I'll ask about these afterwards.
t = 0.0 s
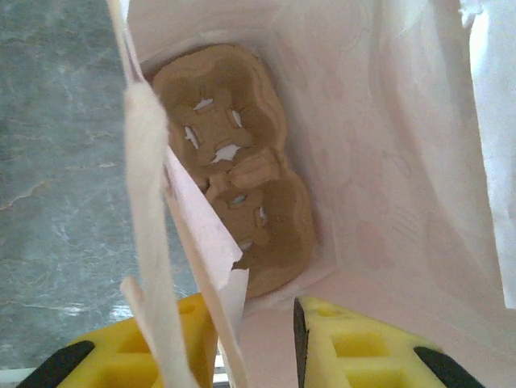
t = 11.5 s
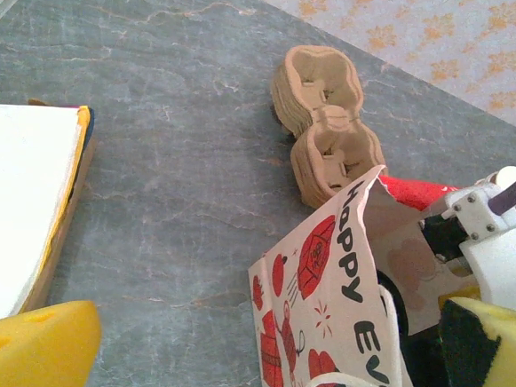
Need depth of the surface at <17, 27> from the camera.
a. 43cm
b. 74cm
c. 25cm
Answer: a. 43cm
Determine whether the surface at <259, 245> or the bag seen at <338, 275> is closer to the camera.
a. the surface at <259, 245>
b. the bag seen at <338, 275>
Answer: b. the bag seen at <338, 275>
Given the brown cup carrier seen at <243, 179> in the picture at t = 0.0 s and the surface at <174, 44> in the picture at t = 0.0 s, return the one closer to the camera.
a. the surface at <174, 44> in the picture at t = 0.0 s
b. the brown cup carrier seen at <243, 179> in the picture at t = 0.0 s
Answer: a. the surface at <174, 44> in the picture at t = 0.0 s
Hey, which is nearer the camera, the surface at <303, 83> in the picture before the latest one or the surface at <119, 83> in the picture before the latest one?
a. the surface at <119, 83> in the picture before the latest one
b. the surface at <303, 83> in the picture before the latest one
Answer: b. the surface at <303, 83> in the picture before the latest one
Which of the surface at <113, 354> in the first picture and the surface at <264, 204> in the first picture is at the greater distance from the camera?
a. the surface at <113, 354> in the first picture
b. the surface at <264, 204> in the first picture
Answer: b. the surface at <264, 204> in the first picture
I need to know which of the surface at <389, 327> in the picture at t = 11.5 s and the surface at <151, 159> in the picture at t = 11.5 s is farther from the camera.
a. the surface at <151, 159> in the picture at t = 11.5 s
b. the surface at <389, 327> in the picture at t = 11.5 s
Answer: a. the surface at <151, 159> in the picture at t = 11.5 s
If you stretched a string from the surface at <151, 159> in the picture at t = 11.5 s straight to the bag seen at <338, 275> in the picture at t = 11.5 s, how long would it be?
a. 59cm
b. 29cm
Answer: b. 29cm
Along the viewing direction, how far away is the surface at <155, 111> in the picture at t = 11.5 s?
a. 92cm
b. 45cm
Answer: b. 45cm
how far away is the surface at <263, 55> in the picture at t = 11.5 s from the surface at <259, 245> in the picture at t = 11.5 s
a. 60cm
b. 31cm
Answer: b. 31cm
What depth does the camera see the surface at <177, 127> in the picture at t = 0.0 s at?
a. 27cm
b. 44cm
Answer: a. 27cm
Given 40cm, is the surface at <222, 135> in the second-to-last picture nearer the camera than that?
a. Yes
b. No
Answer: a. Yes
